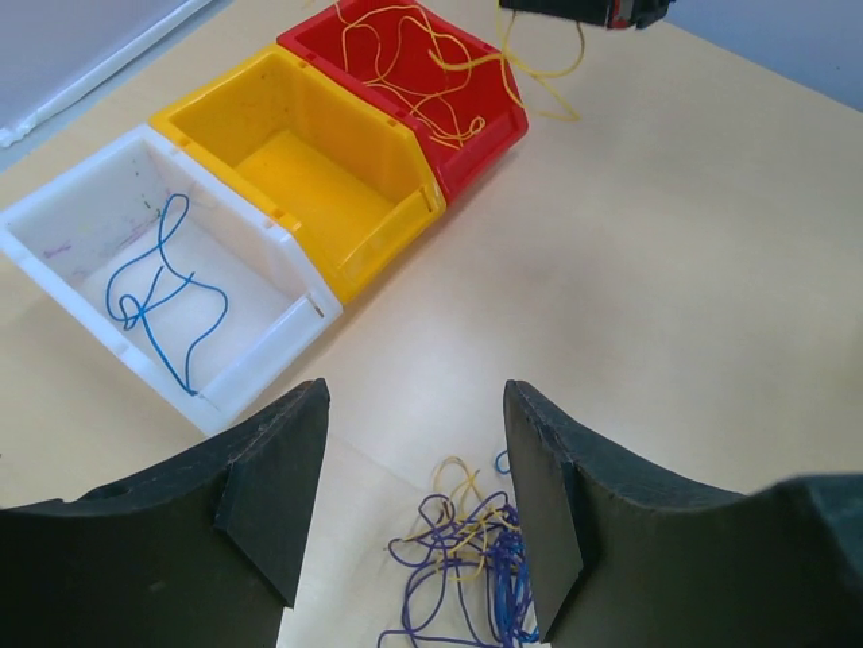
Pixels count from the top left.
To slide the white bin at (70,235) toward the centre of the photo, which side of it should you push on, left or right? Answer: left
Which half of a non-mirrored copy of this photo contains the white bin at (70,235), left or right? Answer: left
